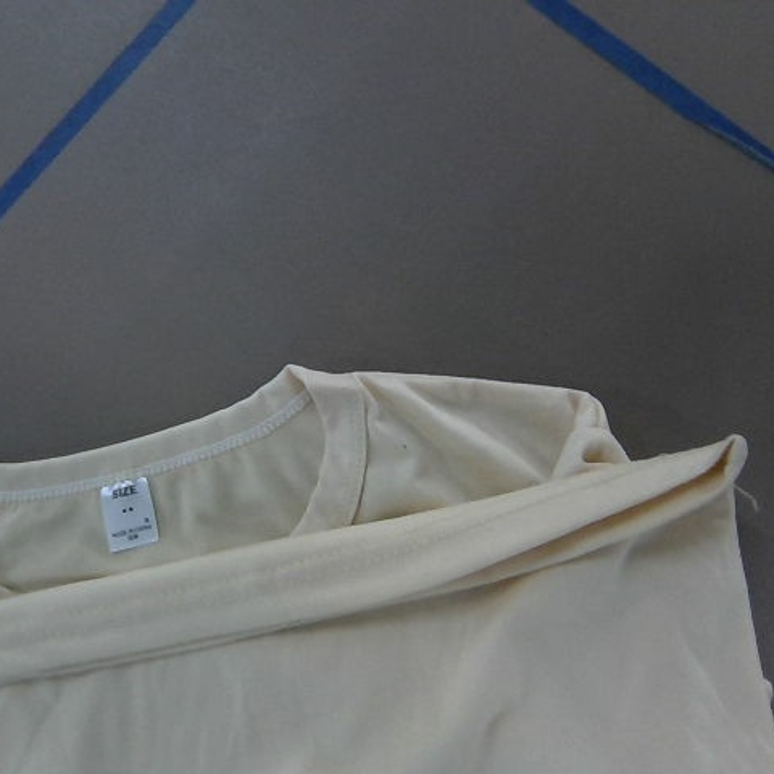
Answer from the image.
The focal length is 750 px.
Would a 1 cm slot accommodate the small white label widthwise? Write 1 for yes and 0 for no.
0
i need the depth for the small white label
The small white label has a depth from the camera of 29.6 cm.
